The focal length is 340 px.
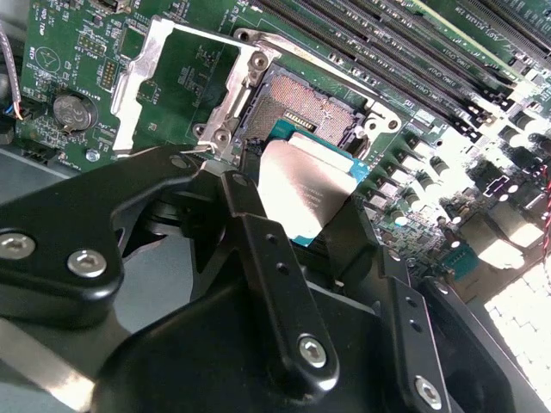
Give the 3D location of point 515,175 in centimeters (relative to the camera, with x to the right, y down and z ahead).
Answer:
(14.9, -1.8, 20.8)

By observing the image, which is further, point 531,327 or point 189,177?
point 531,327

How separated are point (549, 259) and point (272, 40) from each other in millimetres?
204

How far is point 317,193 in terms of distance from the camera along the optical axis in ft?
0.498

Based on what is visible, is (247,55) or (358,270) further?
(247,55)

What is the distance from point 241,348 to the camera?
0.065 meters

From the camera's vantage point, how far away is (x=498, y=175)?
0.199m

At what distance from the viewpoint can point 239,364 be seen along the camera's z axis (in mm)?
61

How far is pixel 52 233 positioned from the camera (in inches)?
2.50

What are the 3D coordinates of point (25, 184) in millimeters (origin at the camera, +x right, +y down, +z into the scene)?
(-140, -11, 190)

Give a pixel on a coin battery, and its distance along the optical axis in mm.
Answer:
[69, 108], 183 mm

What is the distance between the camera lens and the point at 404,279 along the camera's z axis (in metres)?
0.109

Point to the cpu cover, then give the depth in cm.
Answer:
(138, 74), 12.6 cm

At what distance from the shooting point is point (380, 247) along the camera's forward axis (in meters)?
0.125

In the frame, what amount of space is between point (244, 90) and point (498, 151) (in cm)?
15.4

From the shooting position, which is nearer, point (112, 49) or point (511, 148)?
point (112, 49)

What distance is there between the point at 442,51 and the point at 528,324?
0.624ft

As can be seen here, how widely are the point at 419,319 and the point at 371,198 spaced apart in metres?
0.133

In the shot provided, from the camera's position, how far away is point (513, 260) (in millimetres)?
212
